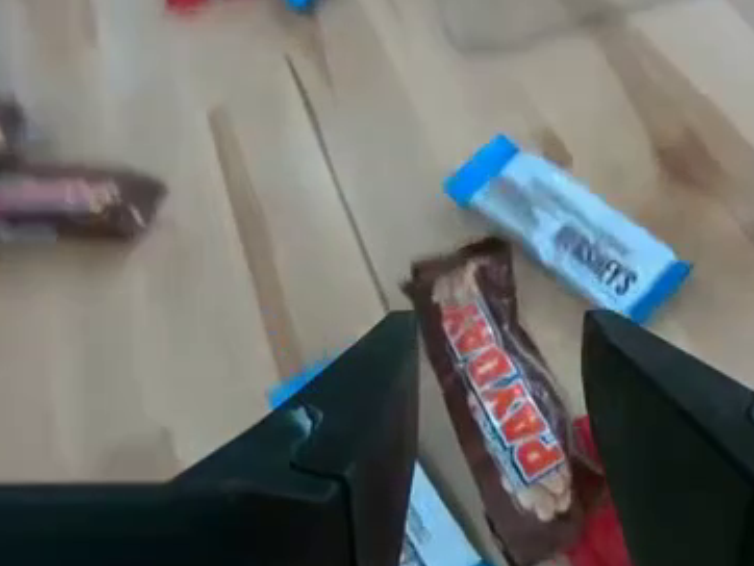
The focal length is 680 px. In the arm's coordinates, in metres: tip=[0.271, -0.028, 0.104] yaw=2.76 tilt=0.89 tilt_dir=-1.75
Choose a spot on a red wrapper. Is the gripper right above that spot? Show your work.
Red wrapper: pixel (598, 558)
Where the gripper would land: (576, 462)
Offset right in the picture ≈ 0.004 m
Offset up in the picture ≈ -0.025 m
Picture right, in the arm's axes = (cos(yaw), sin(yaw)) = (cos(2.76), sin(2.76)) = (-0.928, 0.372)
Picture up, in the arm's axes = (-sin(yaw), cos(yaw)) = (-0.372, -0.928)
Move = offset right × picture right + offset up × picture up = 0.004 × (-0.928, 0.372) + (-0.025) × (-0.372, -0.928) = (0.006, 0.025) m
Goal = tip + move = (0.271, -0.028) + (0.006, 0.025) = (0.277, -0.003) m
Length of the move = √(0.006² + 0.025²) = 0.026 m
Lined up (within 0.02 m)? 0.026 ≥ 0.02, so no
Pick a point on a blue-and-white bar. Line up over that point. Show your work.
Blue-and-white bar: pixel (567, 229)
Where the gripper would land: (576, 462)
Offset right in the picture ≈ 0.003 m
Offset up in the picture ≈ 0.075 m
Picture right, in the arm's axes = (cos(yaw), sin(yaw)) = (cos(2.76), sin(2.76)) = (-0.928, 0.372)
Picture up, in the arm's axes = (-sin(yaw), cos(yaw)) = (-0.372, -0.928)
Move = offset right × picture right + offset up × picture up = 0.003 × (-0.928, 0.372) + 0.075 × (-0.372, -0.928) = (-0.031, -0.068) m
Goal = tip + move = (0.271, -0.028) + (-0.031, -0.068) = (0.240, -0.096) m
Length of the move = √((-0.031)² + (-0.068)²) = 0.075 m
Already lined up (within 0.02 m)? 0.075 ≥ 0.02, so no
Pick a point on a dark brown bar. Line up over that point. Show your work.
Dark brown bar: pixel (498, 390)
Where the gripper would land: (576, 462)
Offset right in the picture ≈ -0.022 m
Offset up in the picture ≈ 0.022 m
Picture right, in the arm's axes = (cos(yaw), sin(yaw)) = (cos(2.76), sin(2.76)) = (-0.928, 0.372)
Picture up, in the arm's axes = (-sin(yaw), cos(yaw)) = (-0.372, -0.928)
Move = offset right × picture right + offset up × picture up = -0.022 × (-0.928, 0.372) + 0.022 × (-0.372, -0.928) = (0.012, -0.029) m
Goal = tip + move = (0.271, -0.028) + (0.012, -0.029) = (0.283, -0.057) m
Length of the move = √(0.012² + (-0.029)²) = 0.031 m
Already lined up (within 0.02 m)? 0.031 ≥ 0.02, so no
